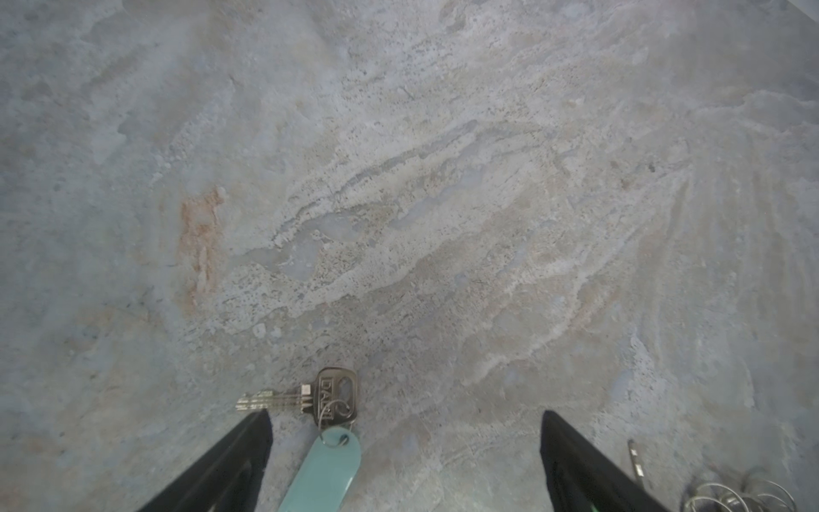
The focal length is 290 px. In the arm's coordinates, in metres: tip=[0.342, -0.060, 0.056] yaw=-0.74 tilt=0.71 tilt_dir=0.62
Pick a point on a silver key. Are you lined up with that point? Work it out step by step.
Silver key: at (336, 394)
Spot straight below the gripper: (388, 394)
Offset right in the image: about -0.024 m
Offset up in the image: about 0.001 m
Image right, in the arm's axes = (cos(yaw), sin(yaw)) = (cos(-0.74), sin(-0.74)) = (0.738, -0.674)
Image up, in the arm's axes = (-sin(yaw), cos(yaw)) = (0.674, 0.738)
Move = offset right * image right + offset up * image up = -0.024 * (0.738, -0.674) + 0.001 * (0.674, 0.738) = (-0.017, 0.017) m
New position = tip + move = (0.342, -0.060) + (-0.017, 0.017) = (0.325, -0.043) m
Length of the move = sqrt((-0.017)^2 + 0.017^2) = 0.024 m
Lined up (within 0.02 m)? 0.024 >= 0.02, so no
